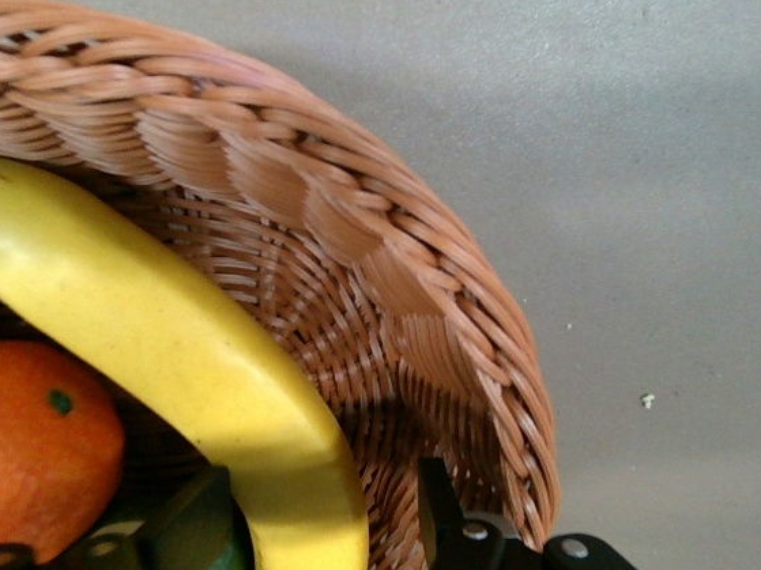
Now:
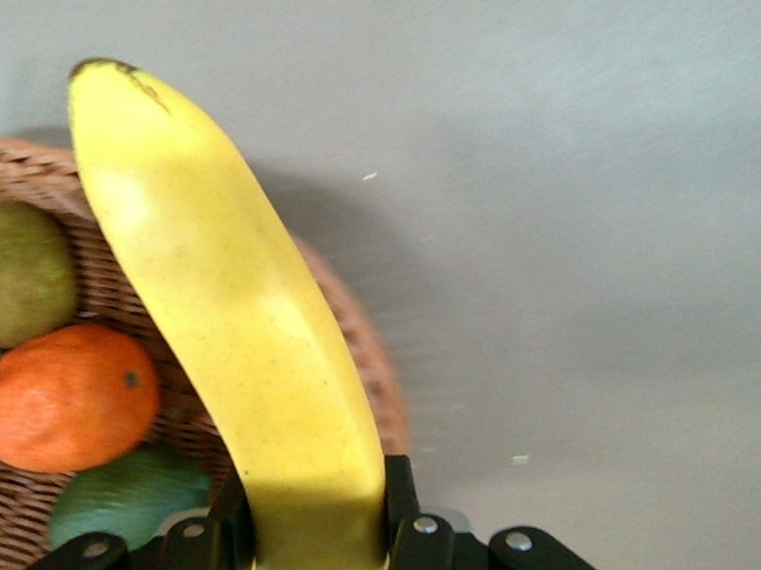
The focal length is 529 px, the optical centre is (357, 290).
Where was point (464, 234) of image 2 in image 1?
[591, 42]
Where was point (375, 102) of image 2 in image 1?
out of view
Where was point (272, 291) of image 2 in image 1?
moved
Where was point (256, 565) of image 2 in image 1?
moved
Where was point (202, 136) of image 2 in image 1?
moved
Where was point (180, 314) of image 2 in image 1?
moved
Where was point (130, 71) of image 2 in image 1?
moved
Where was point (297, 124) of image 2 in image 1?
out of view
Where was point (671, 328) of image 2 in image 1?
out of view
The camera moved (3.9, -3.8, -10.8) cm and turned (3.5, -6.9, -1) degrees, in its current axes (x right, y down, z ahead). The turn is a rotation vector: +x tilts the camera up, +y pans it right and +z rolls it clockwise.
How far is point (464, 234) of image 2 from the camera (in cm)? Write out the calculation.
In image 1: (591, 42)
Lens distortion: small
Without the rotation = (591, 42) rotated by (-3.5, 6.9, 1) degrees = (668, 71)
Shift in x = 668 − 464 = 204 px
Pixels from centre = 668 − 357 = 311 px
Depth = (focal length × move right − pixels from centre × move ahead) ÷ shift = (529 × 3.9 − 311 × (-10.8)) ÷ 204 = (2063.1 − (-3358.8)) ÷ 204 = 5421.9 ÷ 204 = 26.6 cm
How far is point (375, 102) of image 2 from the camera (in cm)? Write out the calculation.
In image 1: out of view, so can't triangulate
Depth ≈ 25.2 cm
